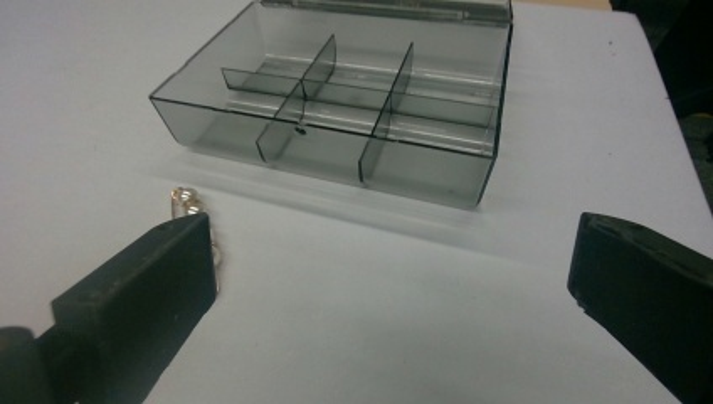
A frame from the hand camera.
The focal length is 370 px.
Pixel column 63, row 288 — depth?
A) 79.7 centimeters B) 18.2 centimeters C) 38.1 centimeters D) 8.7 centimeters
B) 18.2 centimeters
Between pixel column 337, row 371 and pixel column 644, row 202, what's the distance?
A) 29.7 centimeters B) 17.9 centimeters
B) 17.9 centimeters
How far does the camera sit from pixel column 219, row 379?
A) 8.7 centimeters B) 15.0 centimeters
B) 15.0 centimeters
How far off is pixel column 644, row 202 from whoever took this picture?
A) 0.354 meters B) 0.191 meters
B) 0.191 meters
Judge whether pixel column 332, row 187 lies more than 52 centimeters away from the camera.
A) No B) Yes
A) No
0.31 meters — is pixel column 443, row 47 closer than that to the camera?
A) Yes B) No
A) Yes
